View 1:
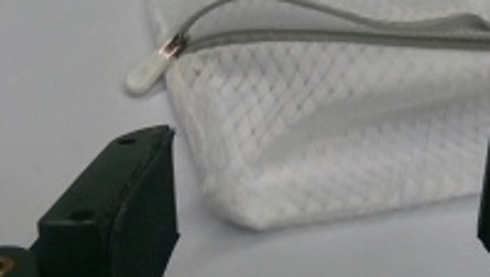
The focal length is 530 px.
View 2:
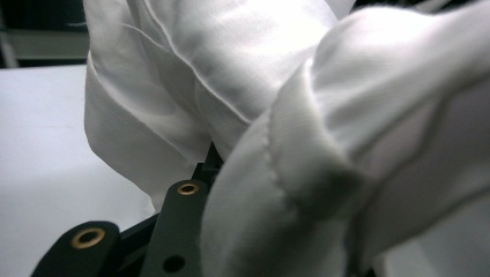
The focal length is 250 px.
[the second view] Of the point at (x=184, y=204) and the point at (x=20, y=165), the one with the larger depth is the point at (x=20, y=165).
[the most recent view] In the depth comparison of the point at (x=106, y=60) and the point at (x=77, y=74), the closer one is the point at (x=106, y=60).
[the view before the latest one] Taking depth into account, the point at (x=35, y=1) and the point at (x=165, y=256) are 186 millimetres apart.
